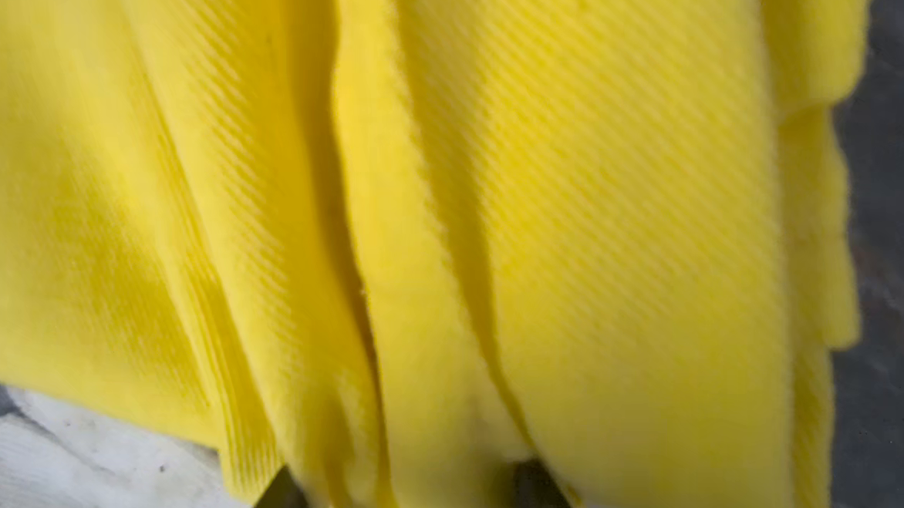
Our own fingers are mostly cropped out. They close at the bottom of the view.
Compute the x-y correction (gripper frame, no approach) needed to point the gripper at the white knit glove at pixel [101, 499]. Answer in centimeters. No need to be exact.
left by 10 and down by 7
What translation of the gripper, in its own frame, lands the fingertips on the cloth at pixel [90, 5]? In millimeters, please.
left by 46, up by 79 and forward by 17
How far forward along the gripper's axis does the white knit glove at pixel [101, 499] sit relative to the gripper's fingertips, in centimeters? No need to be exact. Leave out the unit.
5
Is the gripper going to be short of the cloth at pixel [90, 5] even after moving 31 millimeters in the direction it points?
Nope.
